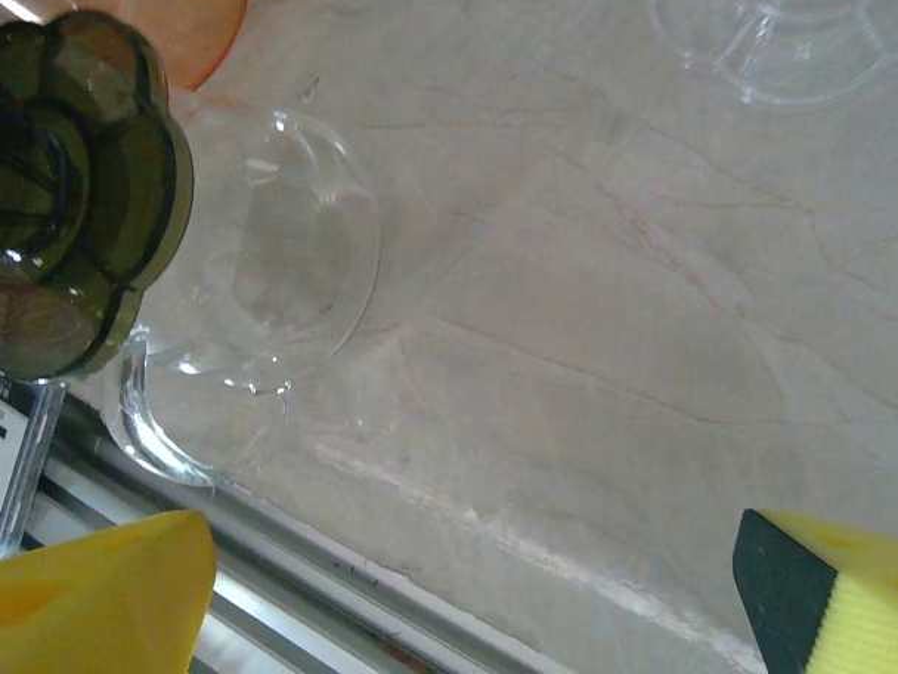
Given the gripper's current pointing direction, how far ahead of the fingertips is the handle at <142, 430>? Answer in a sentence.
Counting only the direction the gripper points, the handle at <142, 430> is ahead of the jaw tips by 0.143 metres.
Quick one: lateral offset from the jaws to the handle at <142, 430>? Answer in a sentence.
With respect to the gripper tips, the lateral displacement of the handle at <142, 430> is 0.148 metres to the left.
